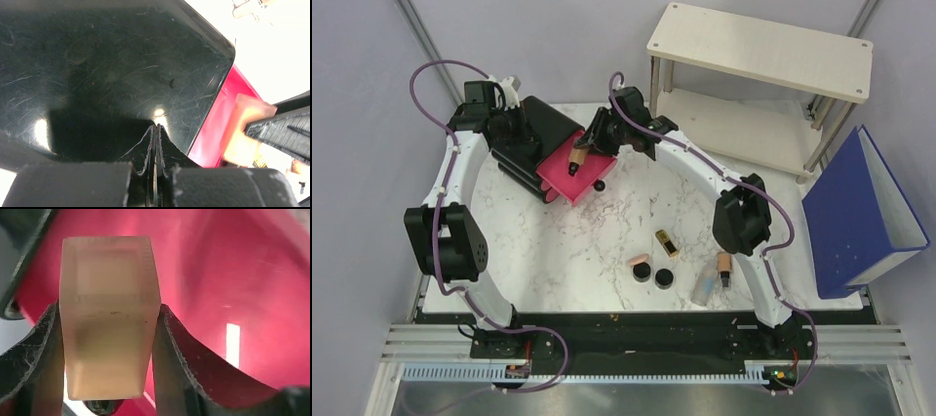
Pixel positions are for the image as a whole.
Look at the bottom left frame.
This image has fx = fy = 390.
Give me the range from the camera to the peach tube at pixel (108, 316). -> The photo places the peach tube at pixel (108, 316) at a depth of 0.12 m.
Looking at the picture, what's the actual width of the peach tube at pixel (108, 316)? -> Measured across, the peach tube at pixel (108, 316) comes to 0.03 m.
